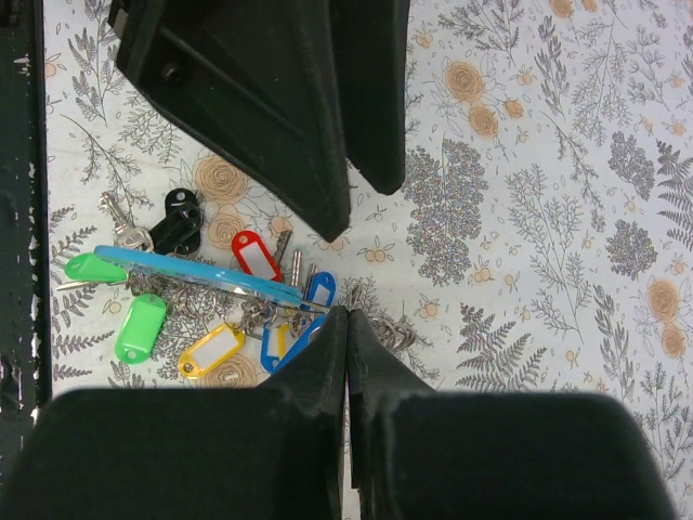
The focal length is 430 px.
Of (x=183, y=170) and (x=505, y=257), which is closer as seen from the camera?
(x=183, y=170)

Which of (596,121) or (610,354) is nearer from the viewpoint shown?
(610,354)

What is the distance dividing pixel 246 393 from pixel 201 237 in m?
0.287

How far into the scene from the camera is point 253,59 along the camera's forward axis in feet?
0.396

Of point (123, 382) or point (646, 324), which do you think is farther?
point (646, 324)

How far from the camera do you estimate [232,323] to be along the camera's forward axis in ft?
0.982

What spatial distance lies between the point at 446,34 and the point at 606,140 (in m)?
0.194

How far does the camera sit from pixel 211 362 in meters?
0.291

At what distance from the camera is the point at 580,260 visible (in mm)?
390

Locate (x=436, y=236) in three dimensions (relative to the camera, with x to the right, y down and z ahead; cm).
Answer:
(7.2, -2.3, 35.4)

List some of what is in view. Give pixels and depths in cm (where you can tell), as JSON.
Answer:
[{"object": "black-headed key", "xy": [179, 222], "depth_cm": 29.5}, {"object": "keys", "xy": [217, 347], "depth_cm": 29.4}, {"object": "keyring", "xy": [195, 271]}]

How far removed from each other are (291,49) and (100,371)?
0.824 ft

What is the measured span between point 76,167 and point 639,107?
0.526 metres

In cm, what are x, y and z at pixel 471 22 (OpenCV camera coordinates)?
(11.5, -23.1, 39.9)

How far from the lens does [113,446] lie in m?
0.031

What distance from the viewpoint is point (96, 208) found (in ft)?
0.942

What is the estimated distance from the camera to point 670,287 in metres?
0.415

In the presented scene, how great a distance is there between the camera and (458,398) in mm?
34
